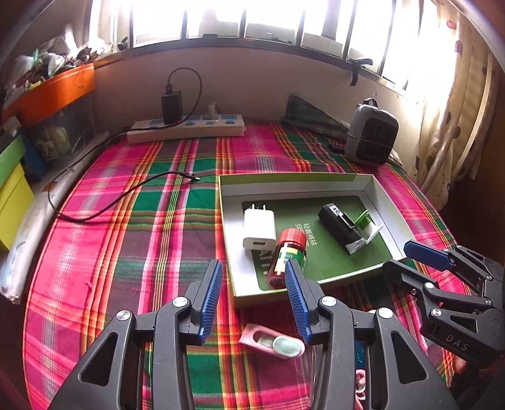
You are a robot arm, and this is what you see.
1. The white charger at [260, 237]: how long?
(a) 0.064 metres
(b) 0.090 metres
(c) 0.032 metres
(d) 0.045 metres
d
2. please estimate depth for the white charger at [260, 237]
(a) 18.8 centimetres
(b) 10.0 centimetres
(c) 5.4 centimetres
a
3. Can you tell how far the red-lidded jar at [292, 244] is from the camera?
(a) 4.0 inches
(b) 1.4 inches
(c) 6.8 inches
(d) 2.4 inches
c
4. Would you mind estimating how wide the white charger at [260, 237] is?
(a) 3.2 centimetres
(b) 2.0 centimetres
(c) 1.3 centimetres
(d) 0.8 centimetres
a
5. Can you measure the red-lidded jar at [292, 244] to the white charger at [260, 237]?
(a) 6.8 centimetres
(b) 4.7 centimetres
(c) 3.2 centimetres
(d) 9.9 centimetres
c
